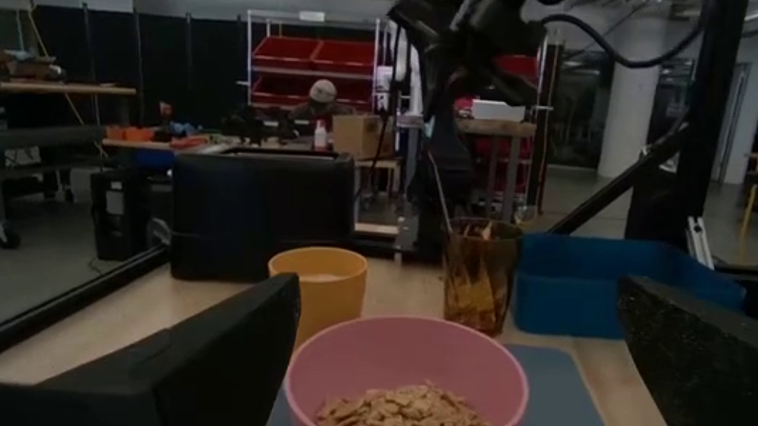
How far do the arm's fingertips sit from the pink bowl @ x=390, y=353?
[1] 0.261 metres
[2] 0.143 metres
1
